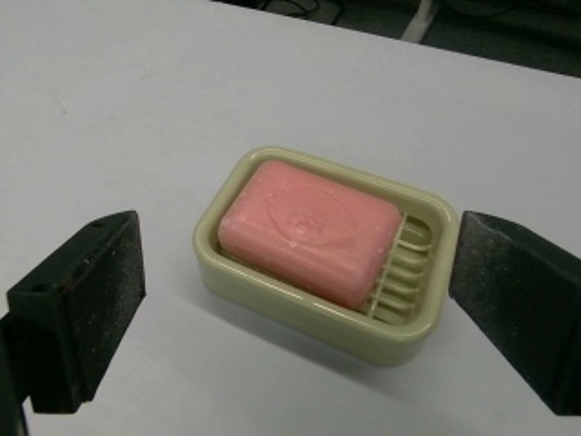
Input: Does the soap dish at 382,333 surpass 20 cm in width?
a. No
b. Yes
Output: a
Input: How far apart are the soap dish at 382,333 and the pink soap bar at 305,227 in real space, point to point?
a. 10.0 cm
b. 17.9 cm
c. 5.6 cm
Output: c
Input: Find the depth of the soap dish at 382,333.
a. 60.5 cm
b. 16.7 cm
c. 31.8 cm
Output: b
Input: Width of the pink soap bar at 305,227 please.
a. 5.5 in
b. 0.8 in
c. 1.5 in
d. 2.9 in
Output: d
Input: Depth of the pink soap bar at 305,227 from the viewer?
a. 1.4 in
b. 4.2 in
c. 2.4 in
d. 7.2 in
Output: d
